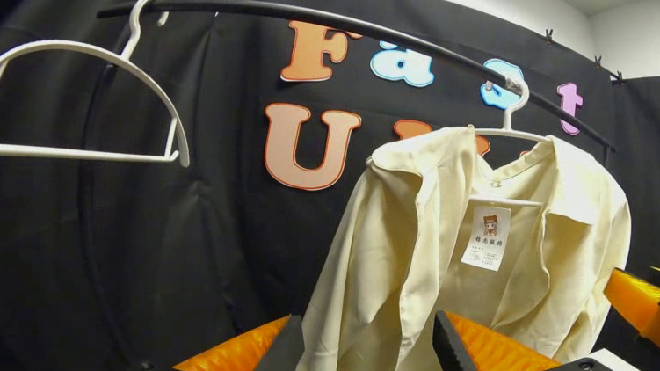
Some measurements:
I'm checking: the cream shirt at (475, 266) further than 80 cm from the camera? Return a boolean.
False

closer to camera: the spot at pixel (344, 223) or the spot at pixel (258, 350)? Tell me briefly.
The spot at pixel (258, 350), by the look of it.

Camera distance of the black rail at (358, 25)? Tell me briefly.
Around 23.1 cm.

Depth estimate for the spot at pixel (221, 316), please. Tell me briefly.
That's 95.8 cm.

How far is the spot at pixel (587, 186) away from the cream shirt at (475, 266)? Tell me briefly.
Straight line: 19.1 cm.

